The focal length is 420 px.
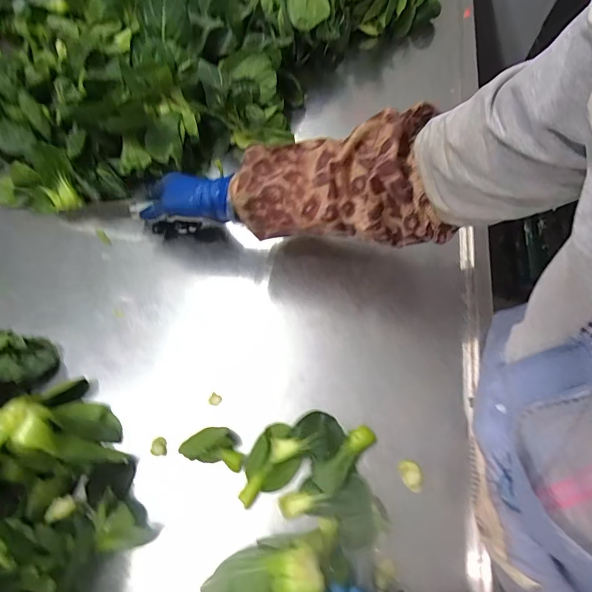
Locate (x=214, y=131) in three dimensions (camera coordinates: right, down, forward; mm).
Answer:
(-113, -228, 578)

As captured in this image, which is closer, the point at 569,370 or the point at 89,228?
the point at 569,370

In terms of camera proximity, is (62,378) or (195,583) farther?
(62,378)

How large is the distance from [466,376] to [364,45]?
0.564 m

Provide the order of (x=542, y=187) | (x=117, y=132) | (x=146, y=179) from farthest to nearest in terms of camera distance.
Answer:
1. (x=146, y=179)
2. (x=117, y=132)
3. (x=542, y=187)

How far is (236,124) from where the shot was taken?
55.2 cm

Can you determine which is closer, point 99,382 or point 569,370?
point 569,370

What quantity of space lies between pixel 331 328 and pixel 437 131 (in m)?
0.245

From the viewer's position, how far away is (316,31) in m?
0.608

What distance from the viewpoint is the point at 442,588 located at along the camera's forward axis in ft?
1.267

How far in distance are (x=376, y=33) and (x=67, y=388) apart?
697 mm

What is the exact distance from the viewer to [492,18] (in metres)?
1.223

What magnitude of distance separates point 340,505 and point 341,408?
0.313ft

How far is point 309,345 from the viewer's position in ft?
1.603

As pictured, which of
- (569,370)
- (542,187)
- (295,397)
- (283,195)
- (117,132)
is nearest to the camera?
(569,370)

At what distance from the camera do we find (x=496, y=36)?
126.9cm

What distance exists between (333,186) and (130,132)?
283 mm

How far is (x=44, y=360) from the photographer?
46.8 centimetres

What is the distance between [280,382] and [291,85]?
44.2 cm

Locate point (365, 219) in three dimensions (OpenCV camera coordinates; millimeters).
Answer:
(67, -73, 399)

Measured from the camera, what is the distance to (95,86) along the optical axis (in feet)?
1.703

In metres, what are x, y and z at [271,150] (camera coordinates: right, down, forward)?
(-0.025, -0.149, 0.427)

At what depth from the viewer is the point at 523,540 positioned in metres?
0.316
